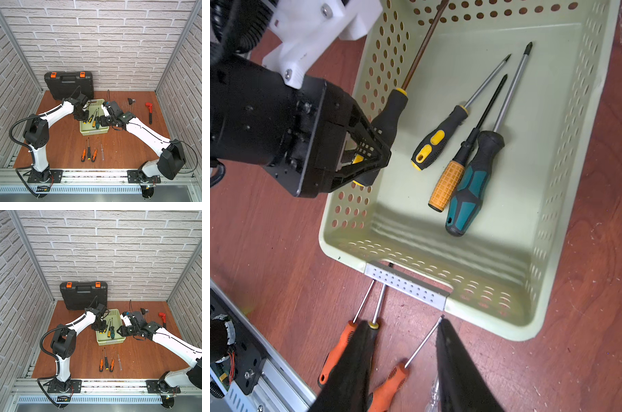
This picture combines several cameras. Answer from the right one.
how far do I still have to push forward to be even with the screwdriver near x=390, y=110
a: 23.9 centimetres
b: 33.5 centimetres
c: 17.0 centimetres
c
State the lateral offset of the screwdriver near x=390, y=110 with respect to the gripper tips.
1.2 centimetres left
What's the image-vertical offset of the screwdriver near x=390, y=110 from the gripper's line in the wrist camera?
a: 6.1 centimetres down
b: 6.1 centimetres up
b
